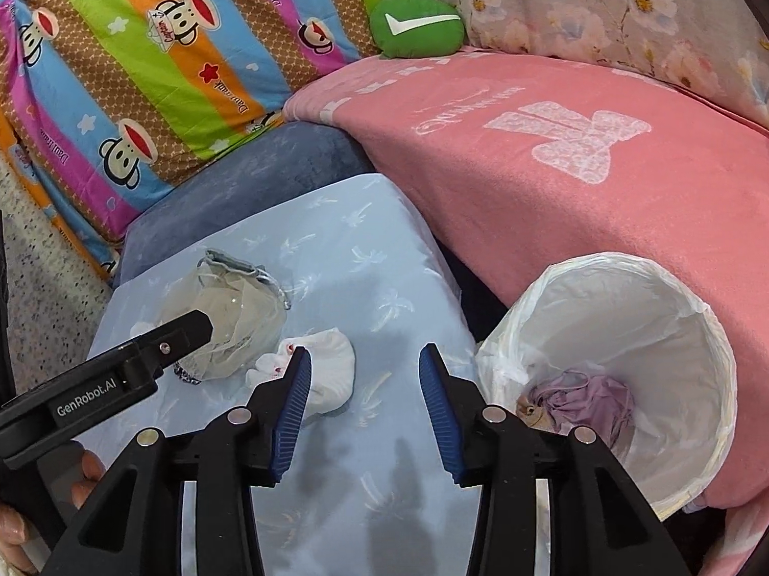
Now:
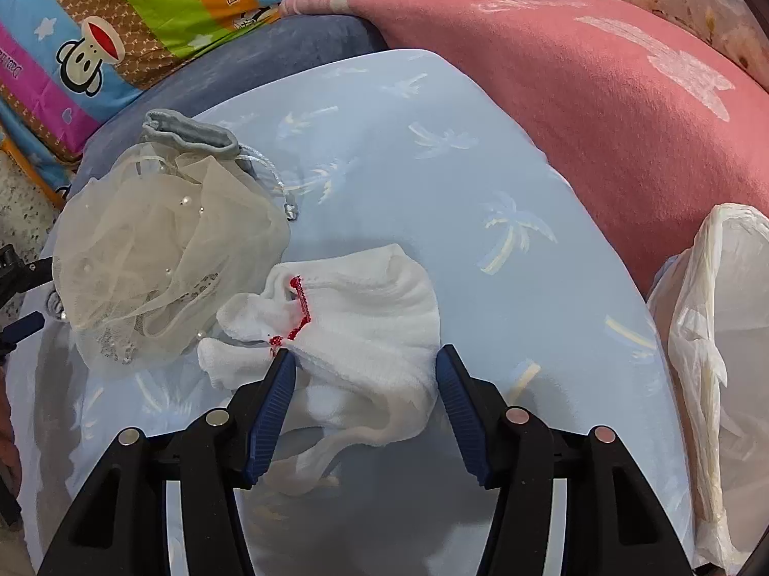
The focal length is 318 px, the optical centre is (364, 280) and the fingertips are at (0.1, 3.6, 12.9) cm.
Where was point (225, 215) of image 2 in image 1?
[253, 308]
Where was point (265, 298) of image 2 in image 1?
[277, 355]
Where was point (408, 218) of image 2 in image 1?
[342, 307]
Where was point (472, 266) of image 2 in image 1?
[367, 329]
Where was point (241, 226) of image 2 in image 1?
[261, 313]
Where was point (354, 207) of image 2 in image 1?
[318, 302]
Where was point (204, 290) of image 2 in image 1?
[243, 344]
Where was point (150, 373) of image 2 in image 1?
[211, 385]
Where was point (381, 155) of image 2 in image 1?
[334, 271]
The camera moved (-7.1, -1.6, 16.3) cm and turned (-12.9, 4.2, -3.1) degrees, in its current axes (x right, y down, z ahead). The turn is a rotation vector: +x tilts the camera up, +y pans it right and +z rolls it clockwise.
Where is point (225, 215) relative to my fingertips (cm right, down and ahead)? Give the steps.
In image 1: (253, 308)
Lens distortion: too large to triangulate
Depth ≈ 14.9 cm
Right of the camera ≈ -7.1 cm
Down from the camera ≈ -3.3 cm
Offset = (right, down, depth) - fingertips = (-7.1, -3.3, 14.9) - (0.1, 3.6, 12.9) = (-7.2, -6.9, 2.0) cm
Between the fingers? no
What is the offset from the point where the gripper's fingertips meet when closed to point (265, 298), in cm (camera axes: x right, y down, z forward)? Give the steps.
In image 1: (277, 355)
Lens distortion: too large to triangulate
Depth ≈ 13.8 cm
Right of the camera ≈ -4.5 cm
Down from the camera ≈ 0.8 cm
Offset = (right, down, depth) - fingertips = (-4.5, 0.8, 13.8) - (0.1, 3.6, 12.9) = (-4.6, -2.8, 0.9) cm
Between the fingers? no
